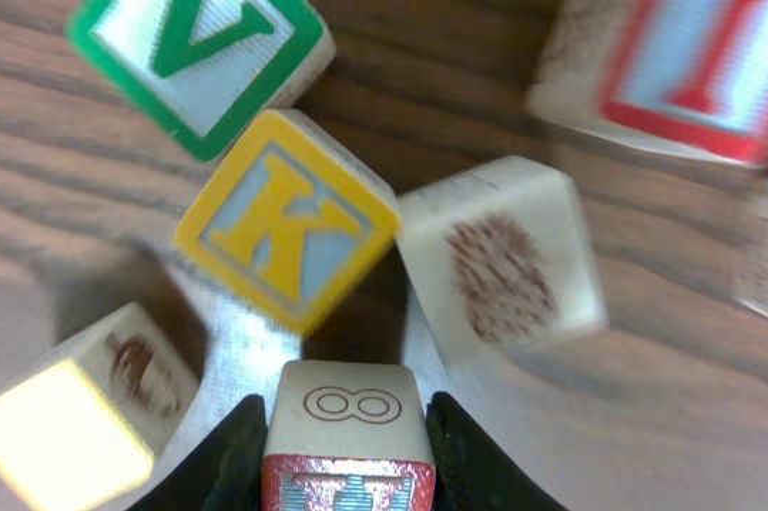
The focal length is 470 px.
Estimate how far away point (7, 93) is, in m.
0.104
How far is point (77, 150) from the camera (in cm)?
10.7
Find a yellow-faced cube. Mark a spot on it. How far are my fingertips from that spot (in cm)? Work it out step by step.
Where the fingertips would meet: pixel (335, 420), depth ≈ 9.5 cm
Yellow-faced cube: pixel (71, 433), depth ≈ 9.5 cm
Forward = object depth - fingertip depth = 9.5 - 9.5 = 0.0 cm
Right of the fingertips ≈ -5.5 cm
Down from the fingertips ≈ 0.3 cm
Distance = √(forward² + right² + down²) = √(0.0² + (-5.5)² + 0.3²) = 5.5 cm
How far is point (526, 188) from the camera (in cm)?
7.7
